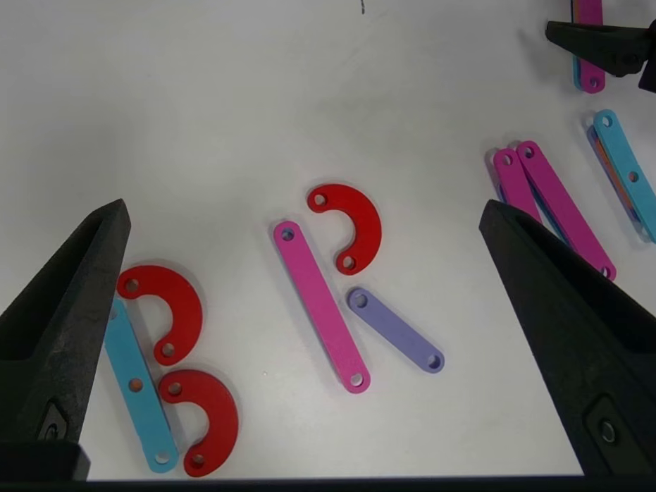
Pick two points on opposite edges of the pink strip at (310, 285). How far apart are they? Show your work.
Actual size ≈ 13.2 cm
Edges: (281, 223), (361, 391)
Size in the image = √((361 - 281)² + (391 - 223)²) = 186 px
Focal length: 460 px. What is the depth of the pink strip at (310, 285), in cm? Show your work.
Distance from the camera = focal length · actual size / size in the image = 460 · 13.2 / 186 = 32.6 cm
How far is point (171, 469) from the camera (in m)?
0.299
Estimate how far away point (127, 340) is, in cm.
30.2
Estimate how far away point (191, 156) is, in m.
0.333
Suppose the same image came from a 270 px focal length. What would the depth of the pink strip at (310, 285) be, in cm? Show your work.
Distance from the camera = focal length · actual size / size in the image = 270 · 13.2 / 186 = 19.2 cm
